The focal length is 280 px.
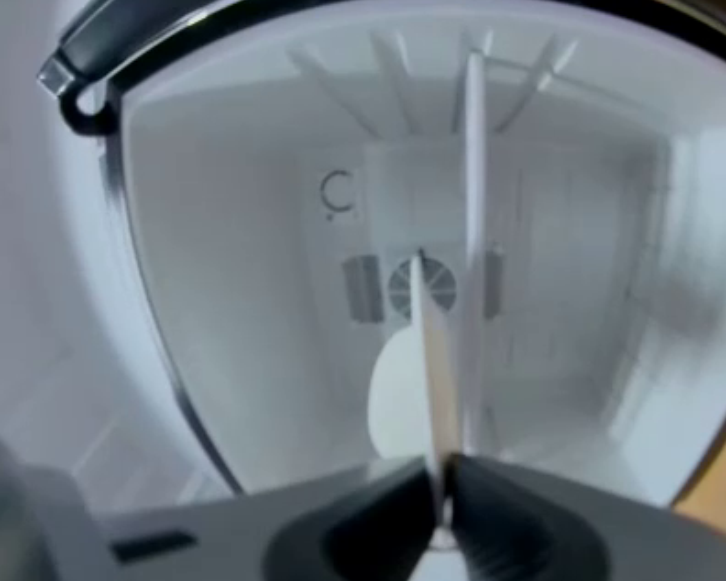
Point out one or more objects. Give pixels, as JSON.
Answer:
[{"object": "plate", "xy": [433, 350]}]

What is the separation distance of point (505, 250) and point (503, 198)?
0.189 ft

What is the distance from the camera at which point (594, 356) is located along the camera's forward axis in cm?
28.0

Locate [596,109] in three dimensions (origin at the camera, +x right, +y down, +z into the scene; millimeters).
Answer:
(153, -138, 135)

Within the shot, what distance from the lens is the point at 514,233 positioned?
0.898 ft

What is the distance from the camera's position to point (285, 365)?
283mm

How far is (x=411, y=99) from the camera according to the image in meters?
0.173

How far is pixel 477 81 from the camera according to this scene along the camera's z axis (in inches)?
4.44

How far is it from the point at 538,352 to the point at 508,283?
0.109m

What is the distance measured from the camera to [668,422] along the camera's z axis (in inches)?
5.41

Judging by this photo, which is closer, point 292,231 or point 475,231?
point 475,231

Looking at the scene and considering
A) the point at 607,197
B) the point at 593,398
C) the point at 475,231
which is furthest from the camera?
the point at 593,398

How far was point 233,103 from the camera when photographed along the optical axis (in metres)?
0.154

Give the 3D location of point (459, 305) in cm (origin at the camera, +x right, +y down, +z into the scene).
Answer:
(11.2, 1.6, 31.0)

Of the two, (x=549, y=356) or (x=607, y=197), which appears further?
(x=549, y=356)

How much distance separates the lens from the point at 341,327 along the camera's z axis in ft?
1.207

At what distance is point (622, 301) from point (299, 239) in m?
0.389

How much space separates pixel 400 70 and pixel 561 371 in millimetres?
382
